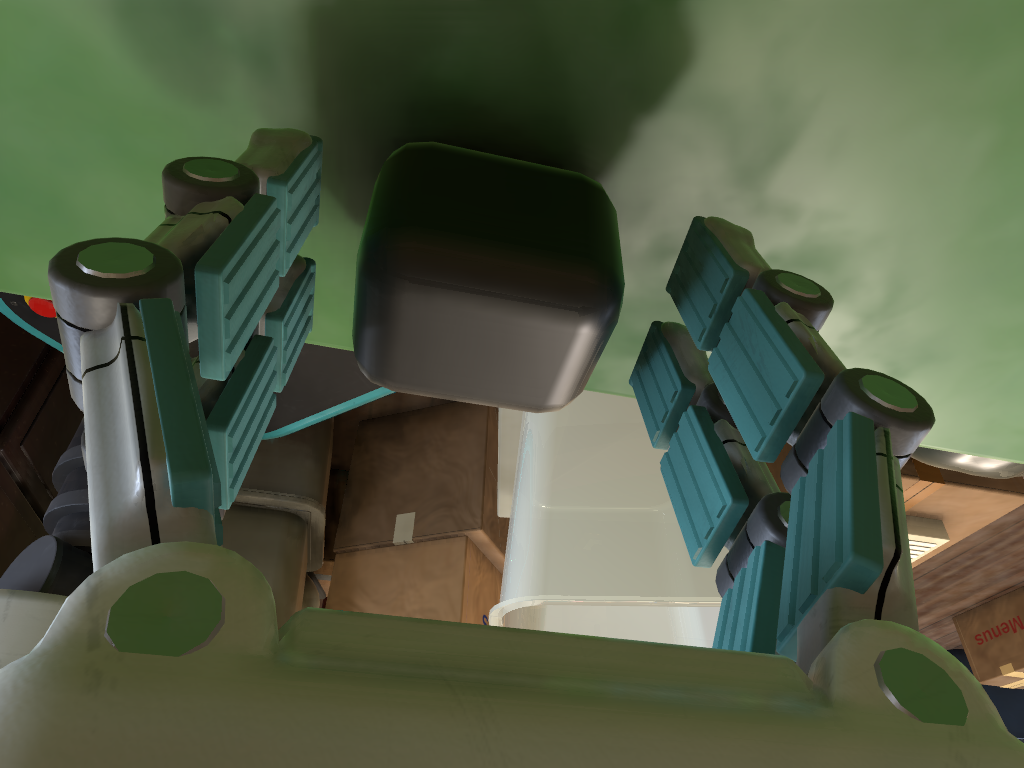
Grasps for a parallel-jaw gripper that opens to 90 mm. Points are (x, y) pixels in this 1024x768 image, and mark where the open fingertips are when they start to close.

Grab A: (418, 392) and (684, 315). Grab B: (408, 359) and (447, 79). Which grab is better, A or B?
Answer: B

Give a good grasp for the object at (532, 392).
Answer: [[321, 278], [667, 238]]

